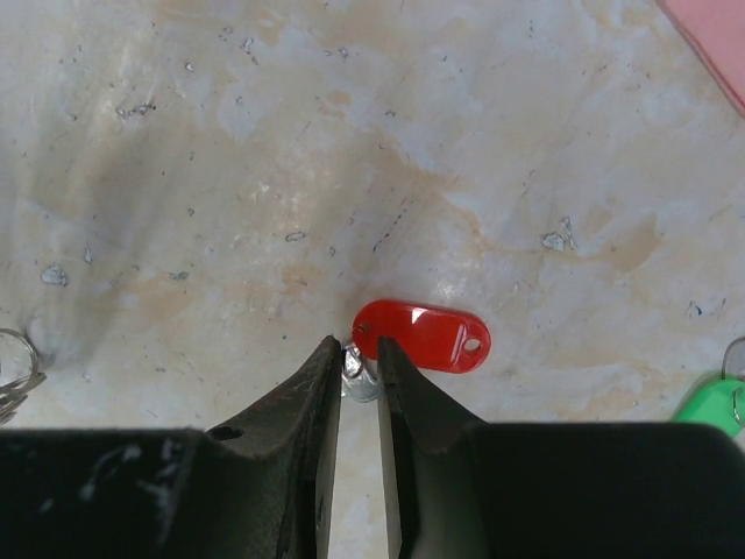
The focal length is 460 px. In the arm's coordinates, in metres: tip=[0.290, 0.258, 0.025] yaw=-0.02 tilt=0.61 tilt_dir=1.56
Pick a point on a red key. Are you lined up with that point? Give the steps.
Red key: at (446, 340)
Spot straight below the gripper: (361, 333)
Error right in the picture ≈ 0.029 m
Error up in the picture ≈ -0.001 m
Picture right, in the arm's axes = (cos(yaw), sin(yaw)) = (cos(-0.02), sin(-0.02)) = (1.000, -0.020)
Picture up, in the arm's axes = (-sin(yaw), cos(yaw)) = (0.020, 1.000)
Move = error right × picture right + error up × picture up = 0.029 × (1.000, -0.020) + (-0.001) × (0.020, 1.000) = (0.029, -0.002) m
Goal = tip + move = (0.290, 0.258) + (0.029, -0.002) = (0.319, 0.256) m
Distance to move = √(0.029² + (-0.002)²) = 0.029 m
Lined up (within 0.02 m)? 0.029 ≥ 0.02, so no
